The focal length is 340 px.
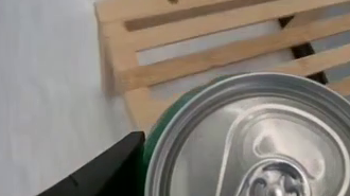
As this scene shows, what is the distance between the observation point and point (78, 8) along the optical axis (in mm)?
433

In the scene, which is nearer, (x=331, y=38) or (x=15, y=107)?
(x=331, y=38)

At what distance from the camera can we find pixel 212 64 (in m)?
0.25

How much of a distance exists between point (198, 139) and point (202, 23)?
18.6cm

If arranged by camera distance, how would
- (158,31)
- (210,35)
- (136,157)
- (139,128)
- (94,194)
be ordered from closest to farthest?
(94,194)
(136,157)
(139,128)
(158,31)
(210,35)

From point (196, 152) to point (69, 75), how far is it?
34.4cm

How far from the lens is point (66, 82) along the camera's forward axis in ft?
1.31

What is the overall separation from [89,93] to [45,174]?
0.09m

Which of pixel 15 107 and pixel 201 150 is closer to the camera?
pixel 201 150

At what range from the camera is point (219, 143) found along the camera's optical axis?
0.274ft

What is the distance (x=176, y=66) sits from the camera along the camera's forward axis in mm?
245

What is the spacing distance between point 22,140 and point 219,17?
240mm

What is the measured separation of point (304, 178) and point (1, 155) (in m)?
0.35

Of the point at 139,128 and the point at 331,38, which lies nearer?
the point at 139,128

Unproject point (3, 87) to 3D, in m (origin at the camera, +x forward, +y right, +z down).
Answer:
(0.389, -0.176, -0.011)

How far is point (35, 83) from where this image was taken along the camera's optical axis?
39.5 cm

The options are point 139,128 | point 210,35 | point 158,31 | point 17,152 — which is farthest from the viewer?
point 17,152

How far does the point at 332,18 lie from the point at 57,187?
0.896 ft

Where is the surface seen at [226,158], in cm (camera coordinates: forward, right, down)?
(8.2, 1.2, 1.4)

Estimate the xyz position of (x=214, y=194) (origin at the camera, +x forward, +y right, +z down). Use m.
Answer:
(0.079, 0.009, 0.022)

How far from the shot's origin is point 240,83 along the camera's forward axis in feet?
0.28

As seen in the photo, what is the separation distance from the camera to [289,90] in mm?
86

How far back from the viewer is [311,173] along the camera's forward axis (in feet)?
0.26
